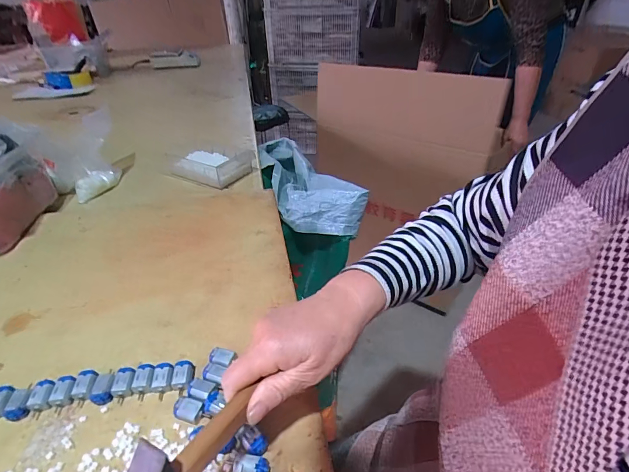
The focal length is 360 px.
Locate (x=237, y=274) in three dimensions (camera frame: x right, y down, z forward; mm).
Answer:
(-110, 55, 514)

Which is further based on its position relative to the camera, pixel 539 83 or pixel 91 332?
pixel 539 83

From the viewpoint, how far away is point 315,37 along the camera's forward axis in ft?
8.111

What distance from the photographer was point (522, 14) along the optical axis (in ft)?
4.080

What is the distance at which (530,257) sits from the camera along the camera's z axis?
247 mm

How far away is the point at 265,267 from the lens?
52.2 cm

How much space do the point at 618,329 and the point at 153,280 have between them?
49.7 cm

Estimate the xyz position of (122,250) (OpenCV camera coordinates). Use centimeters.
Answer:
(-30.5, 2.4, 56.9)

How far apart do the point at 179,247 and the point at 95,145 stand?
0.350 meters

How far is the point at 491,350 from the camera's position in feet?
0.872

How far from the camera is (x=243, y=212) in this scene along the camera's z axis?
633 millimetres

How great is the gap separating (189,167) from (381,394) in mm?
958

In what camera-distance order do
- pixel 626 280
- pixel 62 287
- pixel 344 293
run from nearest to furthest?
pixel 626 280, pixel 344 293, pixel 62 287

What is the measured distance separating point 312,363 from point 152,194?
0.572 metres

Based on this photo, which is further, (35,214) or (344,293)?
(35,214)

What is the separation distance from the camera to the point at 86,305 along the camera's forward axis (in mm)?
471

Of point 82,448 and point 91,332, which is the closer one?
point 82,448

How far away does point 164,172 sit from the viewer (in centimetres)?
80.3

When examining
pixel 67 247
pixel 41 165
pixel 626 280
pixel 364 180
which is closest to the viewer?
pixel 626 280

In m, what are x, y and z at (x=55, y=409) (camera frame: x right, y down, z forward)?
(-0.259, 0.173, 0.357)

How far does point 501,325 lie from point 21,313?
554 millimetres

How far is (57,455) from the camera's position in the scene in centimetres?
32.3

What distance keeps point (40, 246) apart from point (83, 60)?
1.380 meters
